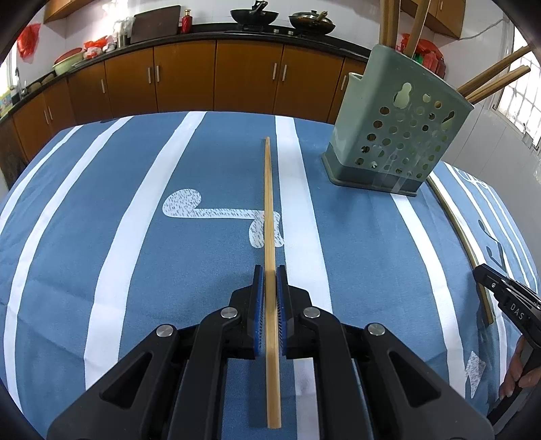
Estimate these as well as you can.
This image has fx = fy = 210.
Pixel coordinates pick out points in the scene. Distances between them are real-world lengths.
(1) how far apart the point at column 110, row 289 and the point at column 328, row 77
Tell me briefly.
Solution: Roughly 138.9 cm.
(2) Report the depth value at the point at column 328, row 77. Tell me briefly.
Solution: I'd say 103.2 cm.
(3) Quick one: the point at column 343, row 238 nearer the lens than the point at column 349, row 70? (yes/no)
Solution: Yes.
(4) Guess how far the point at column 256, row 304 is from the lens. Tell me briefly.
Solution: Looks like 7.9 cm.
